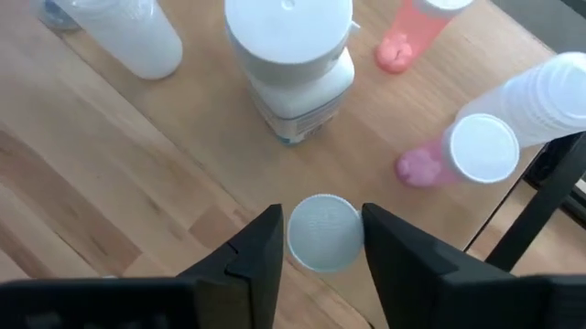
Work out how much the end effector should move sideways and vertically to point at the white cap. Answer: Left: 0.3 cm and down: 0.3 cm
